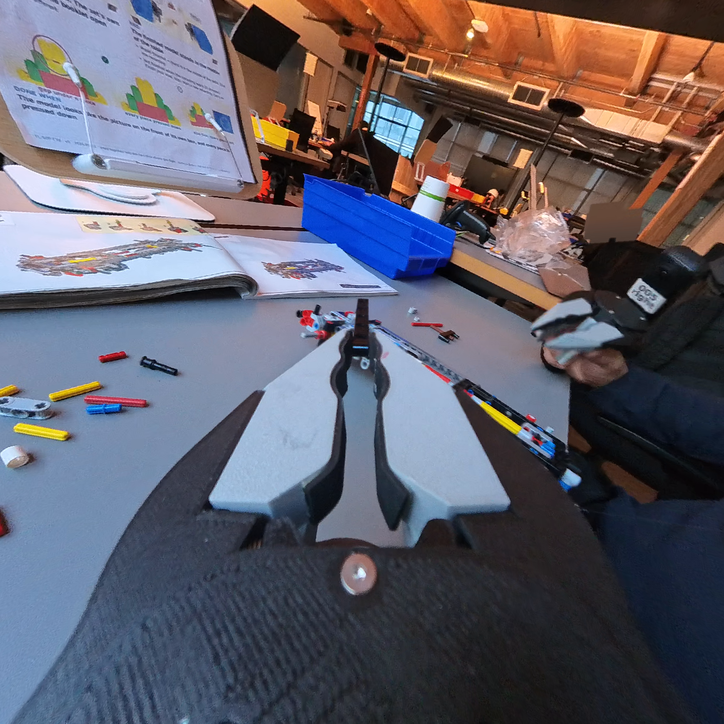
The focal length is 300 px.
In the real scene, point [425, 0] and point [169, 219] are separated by 735.0 centimetres, point to point.
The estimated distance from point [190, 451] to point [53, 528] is 12.0 centimetres.
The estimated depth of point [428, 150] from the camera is 329.9 centimetres.
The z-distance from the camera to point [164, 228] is 39.2 centimetres.
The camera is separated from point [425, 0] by 492.3 centimetres.
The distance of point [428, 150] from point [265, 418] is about 402.9 centimetres.
